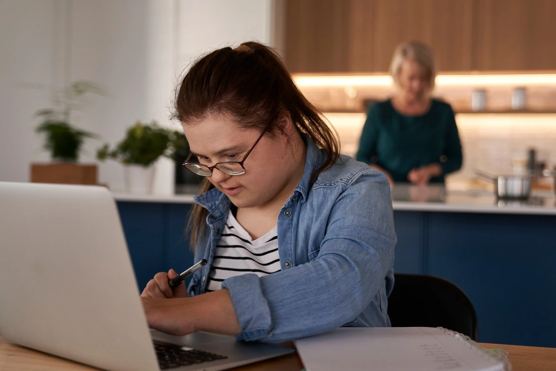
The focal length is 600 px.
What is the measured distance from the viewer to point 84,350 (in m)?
0.74

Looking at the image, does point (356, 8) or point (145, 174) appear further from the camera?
point (356, 8)

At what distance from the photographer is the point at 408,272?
2438 millimetres

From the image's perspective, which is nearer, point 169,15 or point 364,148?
point 364,148

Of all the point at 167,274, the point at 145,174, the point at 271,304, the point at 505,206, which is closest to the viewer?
the point at 271,304

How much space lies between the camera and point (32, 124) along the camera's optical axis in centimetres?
438

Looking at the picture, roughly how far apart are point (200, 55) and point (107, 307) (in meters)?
0.65

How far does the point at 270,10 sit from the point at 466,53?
4.90ft

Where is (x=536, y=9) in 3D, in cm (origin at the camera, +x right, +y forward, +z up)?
(185, 430, 126)

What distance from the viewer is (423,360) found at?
0.71 meters

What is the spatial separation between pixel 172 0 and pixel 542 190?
3.09 m

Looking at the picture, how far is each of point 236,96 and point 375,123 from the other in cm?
227

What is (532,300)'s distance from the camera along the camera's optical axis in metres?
2.29

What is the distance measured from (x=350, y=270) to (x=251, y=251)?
1.31ft

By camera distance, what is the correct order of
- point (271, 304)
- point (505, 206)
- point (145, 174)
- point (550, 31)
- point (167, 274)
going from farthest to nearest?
point (550, 31)
point (145, 174)
point (505, 206)
point (167, 274)
point (271, 304)

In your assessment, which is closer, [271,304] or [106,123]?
[271,304]

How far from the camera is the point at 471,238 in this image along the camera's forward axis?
2.38 metres

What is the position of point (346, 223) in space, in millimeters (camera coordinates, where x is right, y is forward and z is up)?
(108, 939, -59)

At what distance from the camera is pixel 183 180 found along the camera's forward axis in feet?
11.3

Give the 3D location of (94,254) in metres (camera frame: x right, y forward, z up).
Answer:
(-0.20, 0.64, -0.07)

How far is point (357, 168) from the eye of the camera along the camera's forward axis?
109 centimetres

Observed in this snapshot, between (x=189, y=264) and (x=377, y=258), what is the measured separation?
191cm

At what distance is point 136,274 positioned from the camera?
278 centimetres
